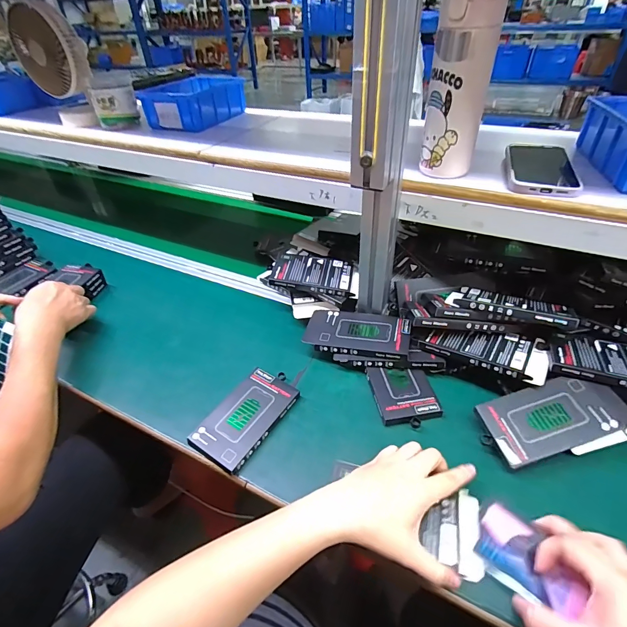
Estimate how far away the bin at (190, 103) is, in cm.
76.3
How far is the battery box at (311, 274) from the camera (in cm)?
61.8
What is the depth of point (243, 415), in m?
0.476
